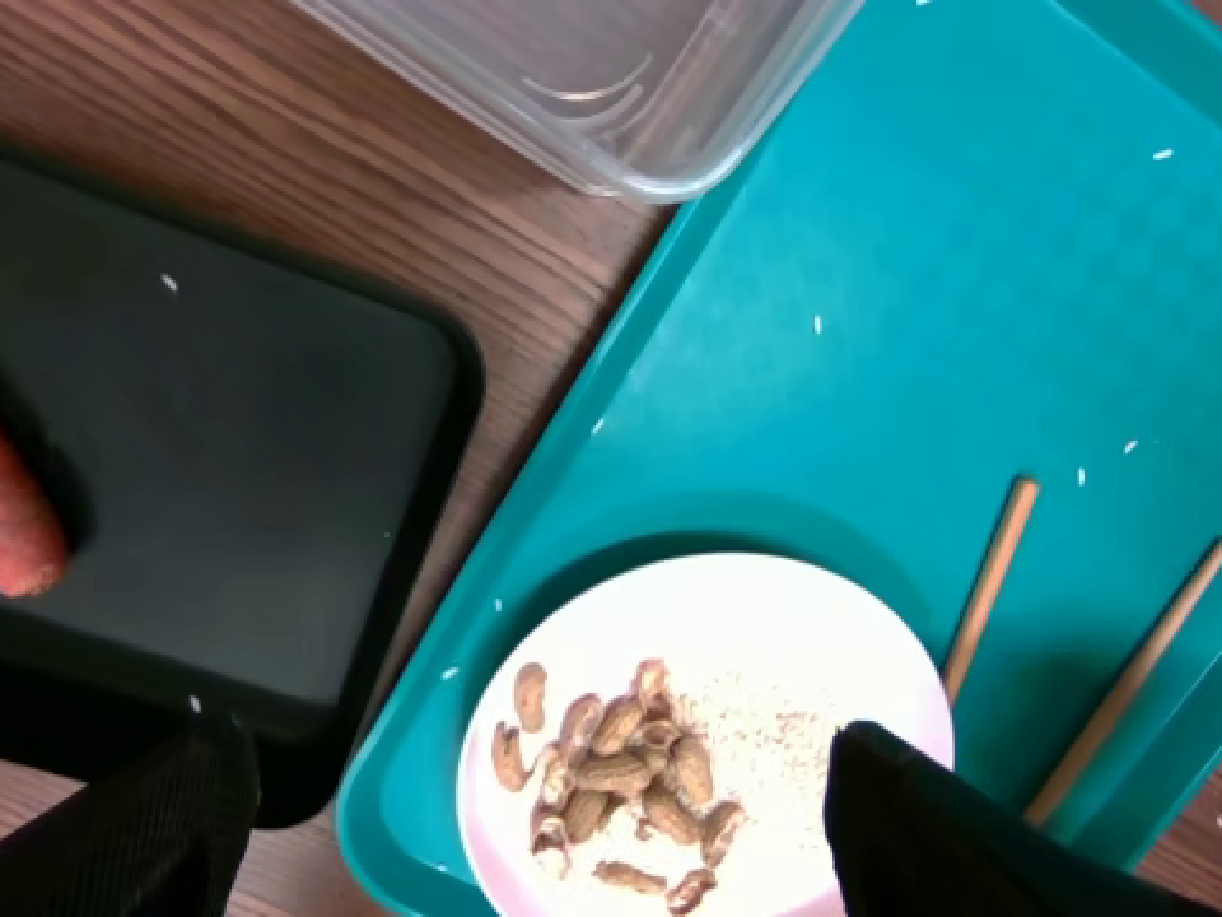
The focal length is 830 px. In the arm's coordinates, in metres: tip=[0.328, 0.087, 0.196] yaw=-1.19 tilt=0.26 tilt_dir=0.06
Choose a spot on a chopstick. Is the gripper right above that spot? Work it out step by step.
Chopstick: at (1157, 645)
Going straight down, the gripper lands at: (493, 438)
Offset right in the image ≈ 0.264 m
Offset up in the image ≈ -0.083 m
Image right, in the arm's axes = (cos(yaw), sin(yaw)) = (cos(-1.19), sin(-1.19)) = (0.372, -0.928)
Image up, in the arm's axes = (-sin(yaw), cos(yaw)) = (0.928, 0.372)
Move = offset right * image right + offset up * image up = 0.264 * (0.372, -0.928) + (-0.083) * (0.928, 0.372) = (0.021, -0.276) m
New position = tip + move = (0.328, 0.087) + (0.021, -0.276) = (0.349, -0.189) m
Distance to move = sqrt(0.021^2 + (-0.276)^2) = 0.277 m
Lined up (within 0.02 m)? 0.277 >= 0.02, so no
